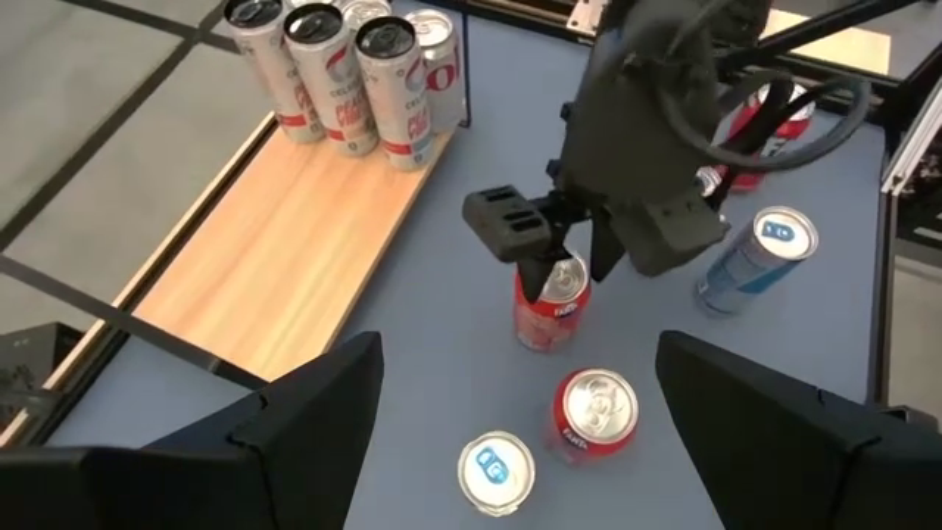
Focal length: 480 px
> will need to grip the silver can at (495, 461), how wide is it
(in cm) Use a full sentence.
The real width of the silver can at (495, 461) is roughly 5.1 centimeters.
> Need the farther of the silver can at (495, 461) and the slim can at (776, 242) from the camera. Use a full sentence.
Of the two, the silver can at (495, 461) and the slim can at (776, 242), the farther is the slim can.
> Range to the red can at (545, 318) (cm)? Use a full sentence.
From the viewpoint of this photo, the red can at (545, 318) is 40.2 centimeters away.
